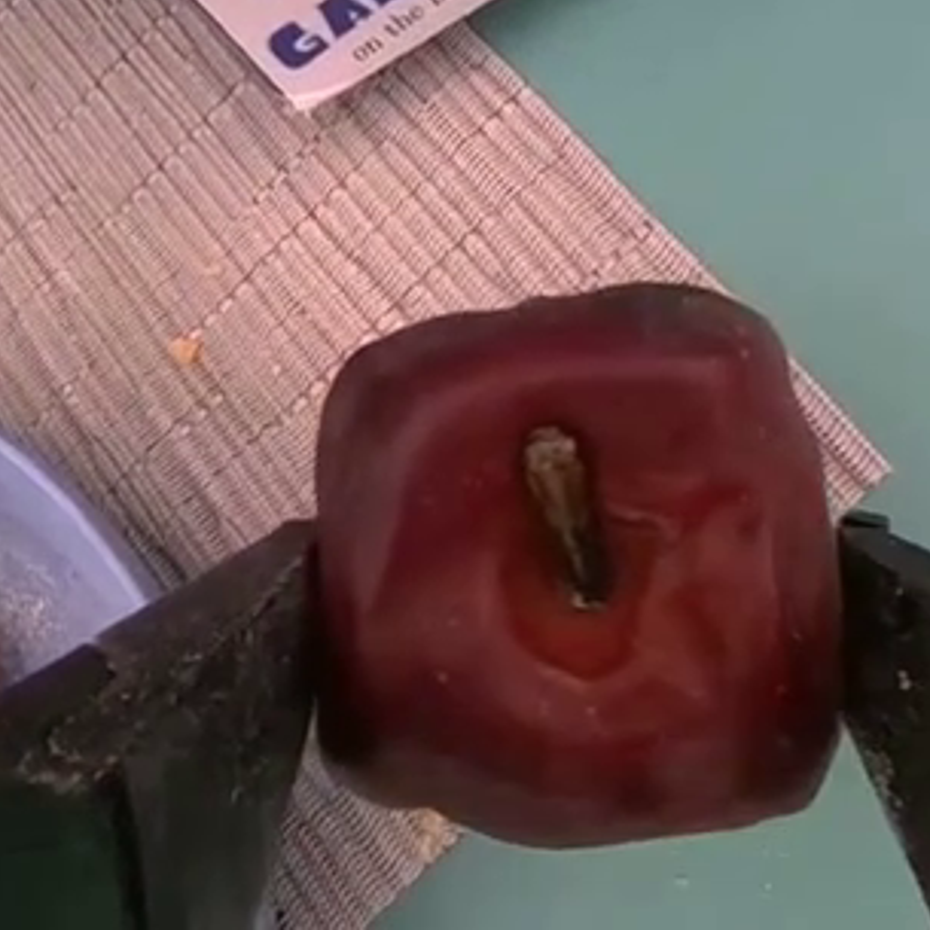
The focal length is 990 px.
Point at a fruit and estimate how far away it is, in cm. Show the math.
Pixel: (577, 568)
Opposite edges: (572, 298), (584, 844)
Apparent size = sqrt((584 - 572)^2 + (844 - 298)^2) = 546 px
Actual size ≈ 5.1 cm
Depth = focal length * actual size / apparent size = 990 * 5.1 / 546 = 9.2 cm
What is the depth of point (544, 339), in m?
0.093
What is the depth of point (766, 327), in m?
0.096
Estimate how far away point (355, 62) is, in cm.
16.0
